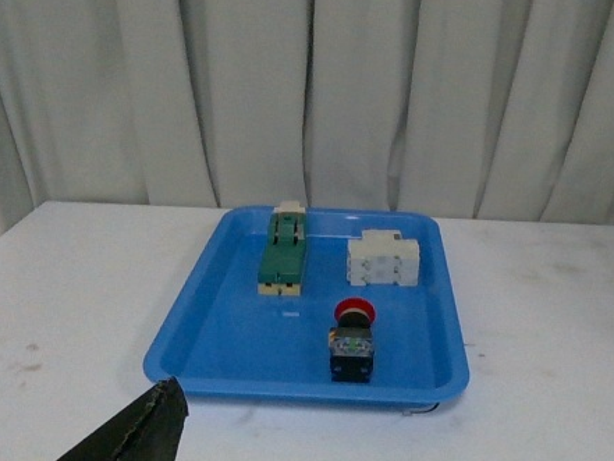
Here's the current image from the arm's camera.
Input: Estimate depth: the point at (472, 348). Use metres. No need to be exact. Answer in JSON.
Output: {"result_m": 0.50}
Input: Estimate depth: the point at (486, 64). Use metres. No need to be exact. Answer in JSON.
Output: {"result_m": 0.63}
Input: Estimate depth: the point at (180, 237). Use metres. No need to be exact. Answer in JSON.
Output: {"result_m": 0.70}
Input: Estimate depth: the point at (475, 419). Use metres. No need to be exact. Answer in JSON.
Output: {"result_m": 0.43}
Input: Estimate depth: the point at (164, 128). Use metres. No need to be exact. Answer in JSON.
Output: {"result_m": 0.70}
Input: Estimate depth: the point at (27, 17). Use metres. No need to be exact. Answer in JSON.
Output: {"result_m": 0.66}
